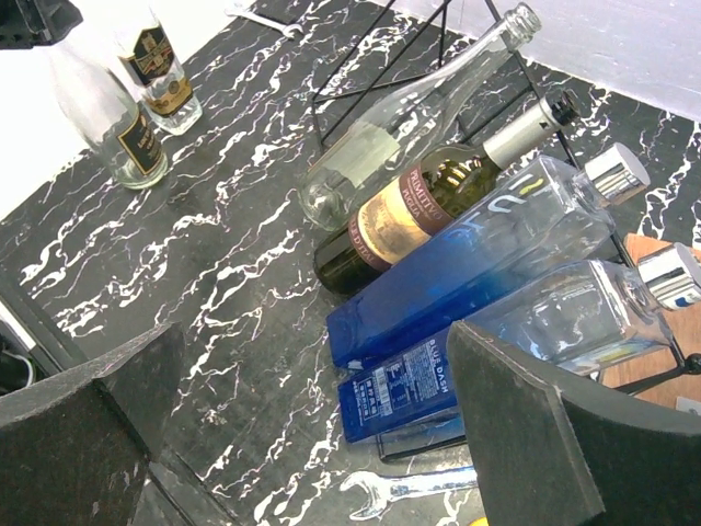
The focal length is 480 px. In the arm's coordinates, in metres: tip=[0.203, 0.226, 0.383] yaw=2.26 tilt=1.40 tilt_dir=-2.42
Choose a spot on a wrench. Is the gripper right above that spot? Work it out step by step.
Wrench: pixel (387, 490)
Spot straight below the gripper: (380, 470)
Error right in the picture ≈ 0.006 m
Error up in the picture ≈ -0.018 m
Picture right, in the arm's axes = (cos(yaw), sin(yaw)) = (cos(2.26), sin(2.26)) = (-0.636, 0.772)
Picture up, in the arm's axes = (-sin(yaw), cos(yaw)) = (-0.772, -0.636)
Move = error right × picture right + error up × picture up = 0.006 × (-0.636, 0.772) + (-0.018) × (-0.772, -0.636) = (0.010, 0.016) m
New position = tip + move = (0.203, 0.226) + (0.010, 0.016) = (0.213, 0.242) m
Length of the move = √(0.010² + 0.016²) = 0.019 m
Lined up (within 0.02 m)? 0.019 < 0.02, so yes
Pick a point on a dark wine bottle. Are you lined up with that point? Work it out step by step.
Dark wine bottle: pixel (448, 181)
Spot straight below the gripper: (380, 470)
Error right in the picture ≈ 0.085 m
Error up in the picture ≈ 0.211 m
Picture right, in the arm's axes = (cos(yaw), sin(yaw)) = (cos(2.26), sin(2.26)) = (-0.636, 0.772)
Picture up, in the arm's axes = (-sin(yaw), cos(yaw)) = (-0.772, -0.636)
Move = error right × picture right + error up × picture up = 0.085 × (-0.636, 0.772) + 0.211 × (-0.772, -0.636) = (-0.217, -0.069) m
New position = tip + move = (0.203, 0.226) + (-0.217, -0.069) = (-0.014, 0.157) m
Length of the move = √((-0.217)² + (-0.069)²) = 0.228 m
Lined up (within 0.02 m)? 0.228 ≥ 0.02, so no
